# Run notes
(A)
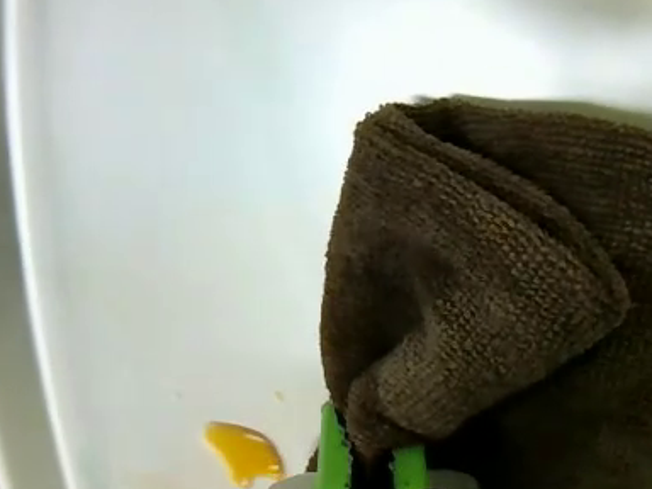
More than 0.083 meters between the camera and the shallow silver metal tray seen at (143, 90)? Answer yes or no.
Yes

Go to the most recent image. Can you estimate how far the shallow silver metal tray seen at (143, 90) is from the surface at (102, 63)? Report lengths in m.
0.020 meters

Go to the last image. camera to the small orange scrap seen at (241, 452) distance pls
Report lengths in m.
0.204 meters

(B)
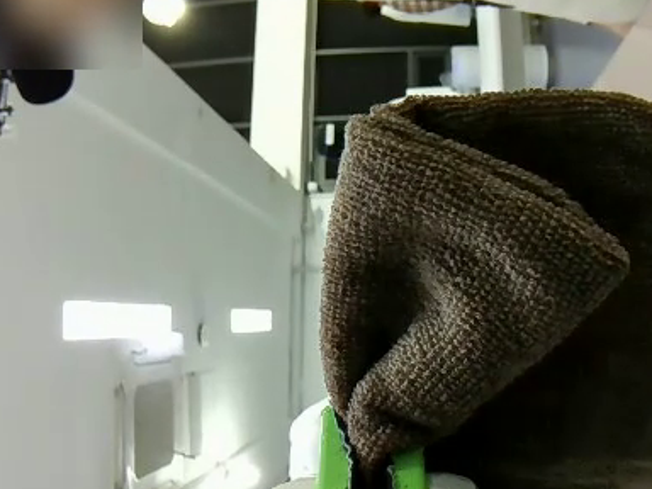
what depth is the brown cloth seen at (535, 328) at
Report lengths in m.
0.101 meters

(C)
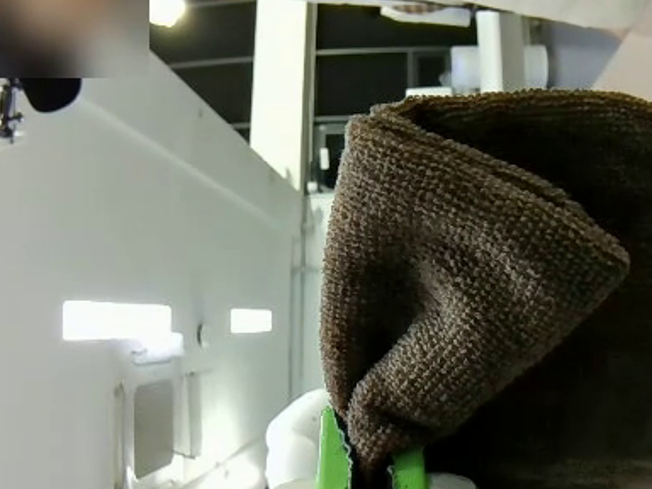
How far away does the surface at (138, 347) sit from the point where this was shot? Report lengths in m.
3.023 meters

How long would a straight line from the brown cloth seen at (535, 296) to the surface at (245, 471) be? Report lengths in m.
4.313 meters

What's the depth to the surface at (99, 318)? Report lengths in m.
2.728 meters

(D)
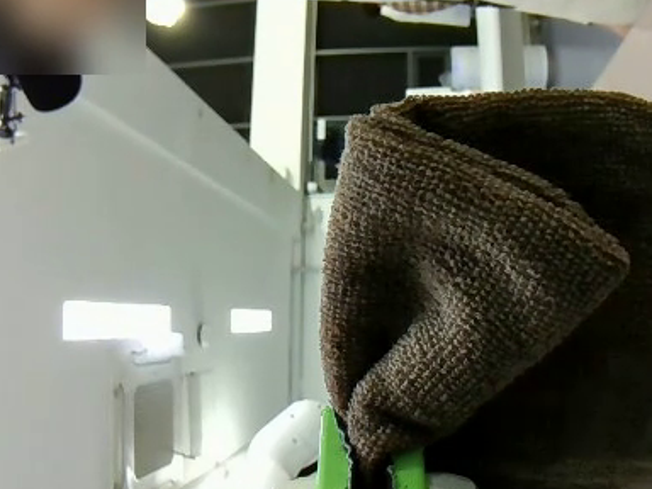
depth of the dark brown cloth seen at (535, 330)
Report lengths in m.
0.105 meters

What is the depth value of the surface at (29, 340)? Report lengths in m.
2.276 meters

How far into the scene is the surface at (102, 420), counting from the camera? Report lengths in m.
2.675 meters

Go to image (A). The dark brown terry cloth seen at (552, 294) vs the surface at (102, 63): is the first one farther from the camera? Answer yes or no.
No

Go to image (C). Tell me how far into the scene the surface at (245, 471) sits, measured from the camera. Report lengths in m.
4.079 meters

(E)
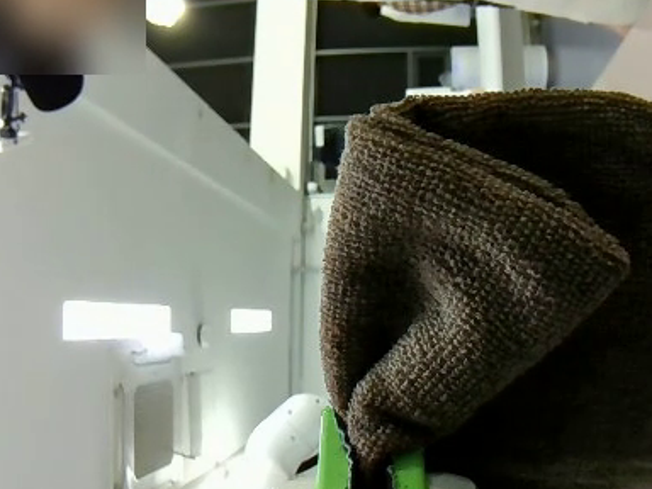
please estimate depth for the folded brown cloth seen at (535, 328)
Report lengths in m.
0.104 meters

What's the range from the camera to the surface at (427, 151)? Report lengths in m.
0.109 meters

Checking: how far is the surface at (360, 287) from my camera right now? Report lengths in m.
0.120 meters

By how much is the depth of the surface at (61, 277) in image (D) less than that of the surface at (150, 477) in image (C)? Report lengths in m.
0.473 meters

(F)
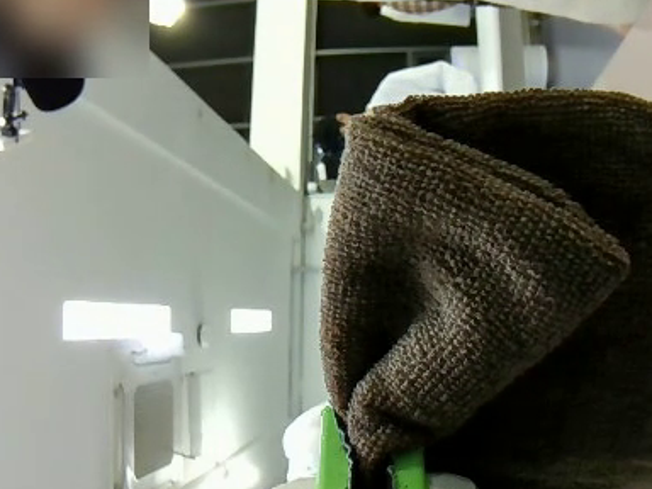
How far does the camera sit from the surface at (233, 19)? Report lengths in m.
5.451 meters

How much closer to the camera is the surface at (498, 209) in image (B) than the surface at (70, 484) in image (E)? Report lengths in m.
2.283 meters

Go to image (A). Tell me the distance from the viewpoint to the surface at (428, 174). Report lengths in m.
0.112 meters

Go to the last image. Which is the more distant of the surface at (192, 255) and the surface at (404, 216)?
The surface at (192, 255)

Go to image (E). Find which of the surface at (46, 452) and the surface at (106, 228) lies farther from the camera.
The surface at (106, 228)

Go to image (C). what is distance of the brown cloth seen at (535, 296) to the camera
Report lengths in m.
0.102 meters

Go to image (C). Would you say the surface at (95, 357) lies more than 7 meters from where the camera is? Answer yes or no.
No

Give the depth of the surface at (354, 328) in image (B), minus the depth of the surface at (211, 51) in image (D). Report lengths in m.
-5.298 meters

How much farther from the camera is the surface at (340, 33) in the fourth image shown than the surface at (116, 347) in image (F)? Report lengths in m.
2.860 meters

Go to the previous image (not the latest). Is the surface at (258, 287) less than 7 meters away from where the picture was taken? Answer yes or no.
Yes

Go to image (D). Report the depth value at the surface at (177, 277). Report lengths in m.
3.435 meters

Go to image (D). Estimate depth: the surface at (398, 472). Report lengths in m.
0.112 meters

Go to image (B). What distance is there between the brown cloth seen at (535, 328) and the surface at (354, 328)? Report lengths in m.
0.035 meters

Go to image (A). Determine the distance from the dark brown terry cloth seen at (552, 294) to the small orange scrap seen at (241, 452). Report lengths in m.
0.136 meters

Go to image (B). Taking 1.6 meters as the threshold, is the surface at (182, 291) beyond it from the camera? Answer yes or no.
Yes

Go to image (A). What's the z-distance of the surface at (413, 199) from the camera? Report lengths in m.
0.114 meters

